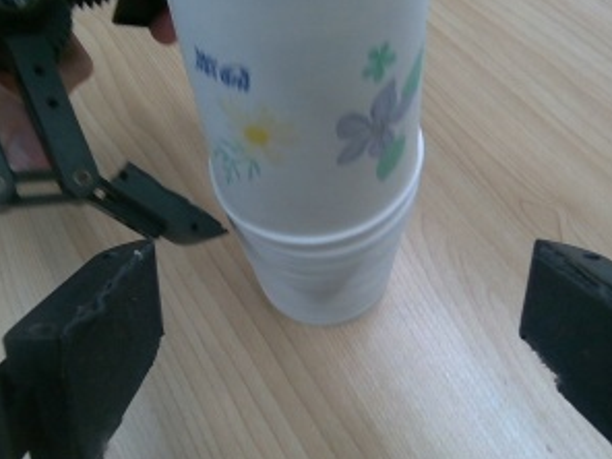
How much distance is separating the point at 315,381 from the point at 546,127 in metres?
0.205

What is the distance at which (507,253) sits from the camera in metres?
0.243

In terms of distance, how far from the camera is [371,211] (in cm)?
13.7

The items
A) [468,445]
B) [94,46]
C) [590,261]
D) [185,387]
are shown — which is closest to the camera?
[590,261]

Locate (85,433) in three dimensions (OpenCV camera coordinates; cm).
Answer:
(-3.3, 3.0, 6.6)

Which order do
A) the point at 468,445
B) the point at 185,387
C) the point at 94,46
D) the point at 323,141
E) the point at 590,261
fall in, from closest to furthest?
the point at 590,261 < the point at 323,141 < the point at 468,445 < the point at 185,387 < the point at 94,46

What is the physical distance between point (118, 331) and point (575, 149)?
0.913ft

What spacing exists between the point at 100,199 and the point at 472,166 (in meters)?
0.208

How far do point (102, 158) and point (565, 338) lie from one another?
28.8 cm

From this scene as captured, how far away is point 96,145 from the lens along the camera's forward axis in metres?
0.299

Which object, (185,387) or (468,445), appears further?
(185,387)

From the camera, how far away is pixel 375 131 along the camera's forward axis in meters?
0.114

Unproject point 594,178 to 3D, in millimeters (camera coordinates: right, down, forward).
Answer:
(165, -29, 258)

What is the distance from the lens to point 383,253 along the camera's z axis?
0.168 m

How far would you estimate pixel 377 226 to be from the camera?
0.143 meters

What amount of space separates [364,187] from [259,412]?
14.3 cm

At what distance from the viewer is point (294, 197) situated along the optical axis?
127 mm

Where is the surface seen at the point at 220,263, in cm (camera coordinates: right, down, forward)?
(-4.9, 1.9, 25.5)

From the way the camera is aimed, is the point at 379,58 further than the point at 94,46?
No

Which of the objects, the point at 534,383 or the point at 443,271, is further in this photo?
the point at 443,271

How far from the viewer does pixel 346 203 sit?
13.1 centimetres

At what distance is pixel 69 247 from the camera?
0.268 m
